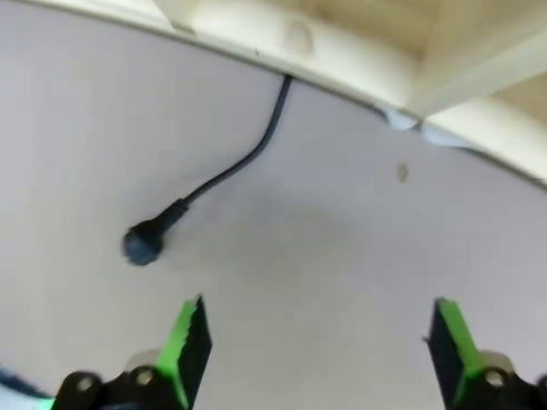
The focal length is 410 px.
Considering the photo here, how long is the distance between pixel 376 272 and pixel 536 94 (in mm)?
206

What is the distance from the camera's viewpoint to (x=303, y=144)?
13.72 inches

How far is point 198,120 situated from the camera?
35.2cm

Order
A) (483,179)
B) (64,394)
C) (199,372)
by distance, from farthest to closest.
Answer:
(483,179) > (199,372) > (64,394)

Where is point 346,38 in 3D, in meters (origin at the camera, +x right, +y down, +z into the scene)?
(0.051, -0.120, 0.272)

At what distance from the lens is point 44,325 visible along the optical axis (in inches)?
14.73

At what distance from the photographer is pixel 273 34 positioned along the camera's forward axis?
0.904ft

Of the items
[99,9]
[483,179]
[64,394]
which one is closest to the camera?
[64,394]

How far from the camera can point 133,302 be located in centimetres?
36.6

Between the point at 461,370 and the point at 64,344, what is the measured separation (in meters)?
0.41

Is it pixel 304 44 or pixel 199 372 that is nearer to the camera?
pixel 199 372

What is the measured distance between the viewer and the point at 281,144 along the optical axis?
34.9 cm

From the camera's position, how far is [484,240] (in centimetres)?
34.5

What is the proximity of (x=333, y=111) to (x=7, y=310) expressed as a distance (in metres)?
0.40

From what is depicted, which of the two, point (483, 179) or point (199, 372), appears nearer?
point (199, 372)

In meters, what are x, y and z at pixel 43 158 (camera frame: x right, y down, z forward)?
(-0.232, -0.045, 0.362)

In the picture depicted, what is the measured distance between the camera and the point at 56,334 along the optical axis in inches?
14.71

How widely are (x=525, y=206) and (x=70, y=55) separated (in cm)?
47.3

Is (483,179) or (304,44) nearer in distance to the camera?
(304,44)

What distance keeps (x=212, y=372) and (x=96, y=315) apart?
12.8 cm

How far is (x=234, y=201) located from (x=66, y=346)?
0.24m

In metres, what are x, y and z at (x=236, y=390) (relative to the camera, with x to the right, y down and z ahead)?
(-0.038, 0.180, 0.367)

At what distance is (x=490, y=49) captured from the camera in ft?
0.48
